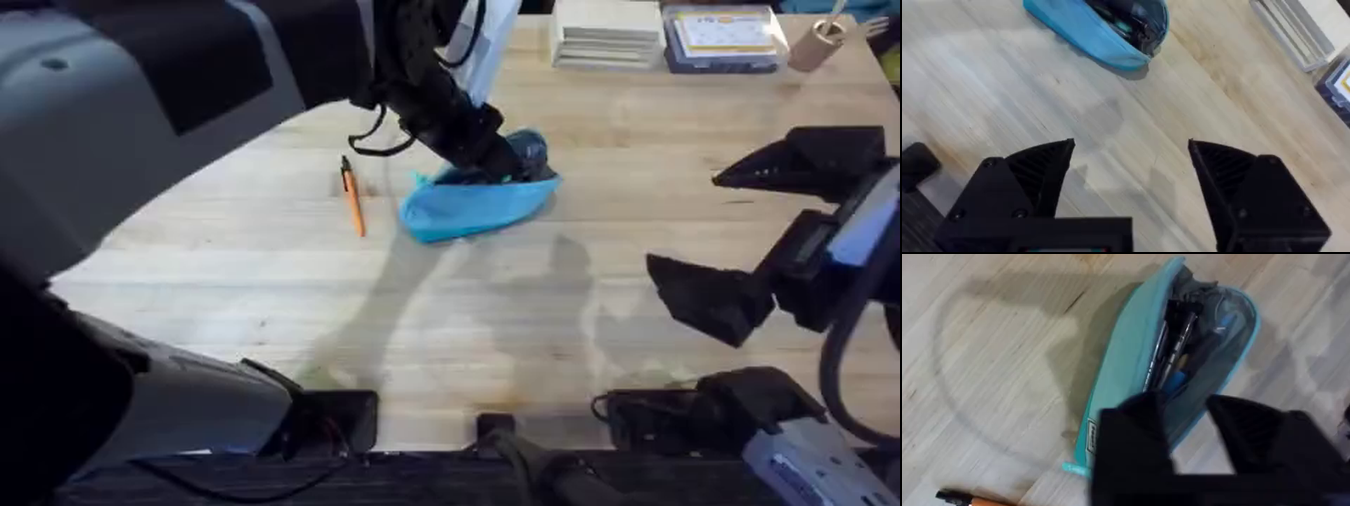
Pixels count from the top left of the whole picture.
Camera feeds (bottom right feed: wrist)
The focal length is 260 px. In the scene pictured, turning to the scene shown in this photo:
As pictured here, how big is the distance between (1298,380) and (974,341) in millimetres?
388

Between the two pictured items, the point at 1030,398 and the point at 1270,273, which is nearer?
the point at 1030,398

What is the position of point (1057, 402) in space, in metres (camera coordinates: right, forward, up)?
(-0.072, 0.275, -0.023)

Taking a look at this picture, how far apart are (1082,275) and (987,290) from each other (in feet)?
0.295

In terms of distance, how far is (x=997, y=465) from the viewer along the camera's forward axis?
268 millimetres

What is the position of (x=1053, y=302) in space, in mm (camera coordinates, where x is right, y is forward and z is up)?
(-72, 261, 76)

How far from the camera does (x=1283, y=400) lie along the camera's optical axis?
1.151ft

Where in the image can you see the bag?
[1126,374]

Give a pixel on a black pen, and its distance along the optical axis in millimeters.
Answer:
[1179,344], 252 millimeters

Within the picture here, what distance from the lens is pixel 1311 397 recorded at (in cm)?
36.2

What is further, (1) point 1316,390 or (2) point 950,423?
(1) point 1316,390

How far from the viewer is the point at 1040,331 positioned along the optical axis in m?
0.262

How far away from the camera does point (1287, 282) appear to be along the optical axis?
1.073 feet

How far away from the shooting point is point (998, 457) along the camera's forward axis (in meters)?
0.268

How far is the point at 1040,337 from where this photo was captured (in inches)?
10.32

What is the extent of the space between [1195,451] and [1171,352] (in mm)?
143

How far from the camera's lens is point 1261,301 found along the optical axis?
1.054ft

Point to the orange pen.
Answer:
(976,501)

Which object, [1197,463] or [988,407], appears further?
[1197,463]

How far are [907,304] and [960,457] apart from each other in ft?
0.485
